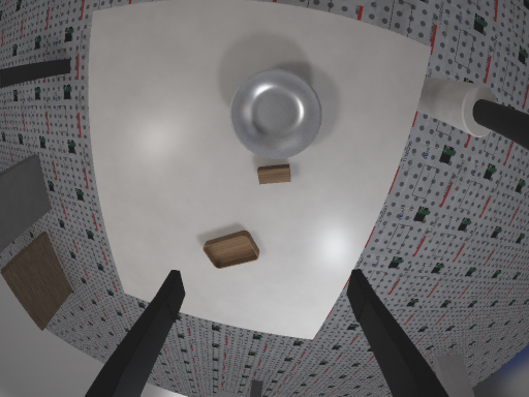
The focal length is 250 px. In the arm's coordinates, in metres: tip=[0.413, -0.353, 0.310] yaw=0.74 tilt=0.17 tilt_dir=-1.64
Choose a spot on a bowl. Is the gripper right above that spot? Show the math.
Bowl: at (275, 114)
Going straight down, the gripper lands at: (286, 150)
Gap right in the picture ≈ -0.019 m
Gap up in the picture ≈ 0.051 m
Picture right, in the arm's axes = (cos(yaw), sin(yaw)) = (cos(0.74), sin(0.74)) = (0.738, 0.674)
Picture up, in the arm's axes = (-sin(yaw), cos(yaw)) = (-0.674, 0.738)
Move = gap right × picture right + gap up × picture up = -0.019 × (0.738, 0.674) + 0.051 × (-0.674, 0.738) = (-0.048, 0.025) m
Goal = tip + move = (0.413, -0.353) + (-0.048, 0.025) = (0.365, -0.328) m
Length of the move = √((-0.048)² + 0.025²) = 0.054 m
Lined up (within 0.02 m)? 0.054 ≥ 0.02, so no
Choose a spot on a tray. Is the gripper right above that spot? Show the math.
Tray: at (231, 249)
Going straight down, the gripper lands at: (286, 150)
Gap right in the picture ≈ -0.101 m
Gap up in the picture ≈ -0.213 m
Picture right, in the arm's axes = (cos(yaw), sin(yaw)) = (cos(0.74), sin(0.74)) = (0.738, 0.674)
Picture up, in the arm's axes = (-sin(yaw), cos(yaw)) = (-0.674, 0.738)
Move = gap right × picture right + gap up × picture up = -0.101 × (0.738, 0.674) + (-0.213) × (-0.674, 0.738) = (0.069, -0.225) m
Goal = tip + move = (0.413, -0.353) + (0.069, -0.225) = (0.482, -0.578) m
Length of the move = √(0.069² + (-0.225)²) = 0.235 m
Lined up (within 0.02 m)? 0.235 ≥ 0.02, so no
